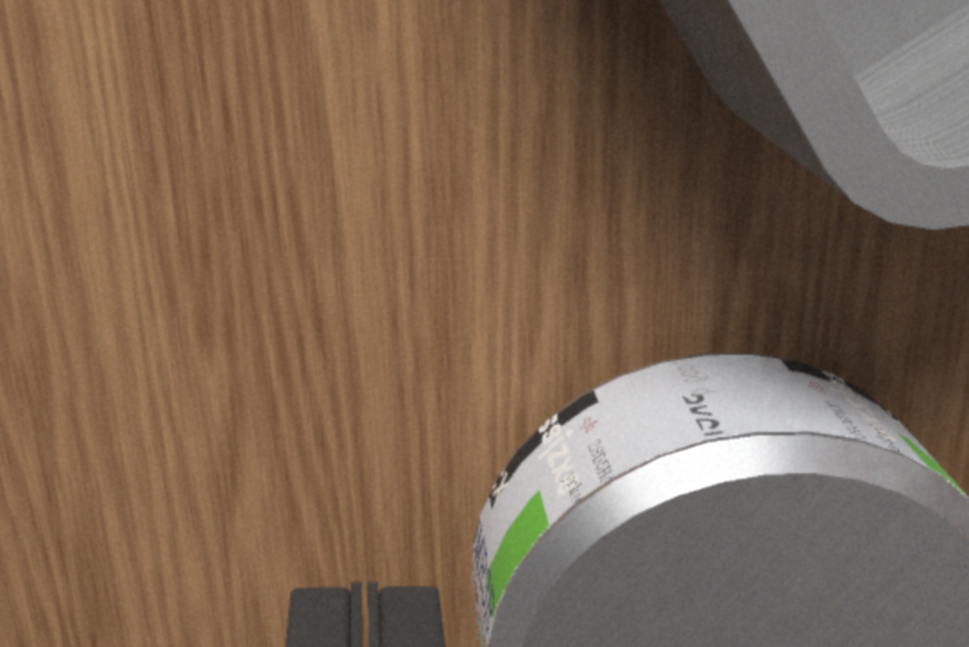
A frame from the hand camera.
what is distance of the can at (737, 549) to the camera
No need to be exact. Answer: approximately 16 cm
Along the tool's pointing axis, how far past the tip is the spot at (618, 101)? No need to be exact. Answer: approximately 5 cm
wrist camera vertical offset from the gripper's centerline to the spot at (618, 101)
No need to be exact. Answer: up by 6 cm
What direction, left or right, puts the gripper in line with the can at (737, 549)? Answer: right
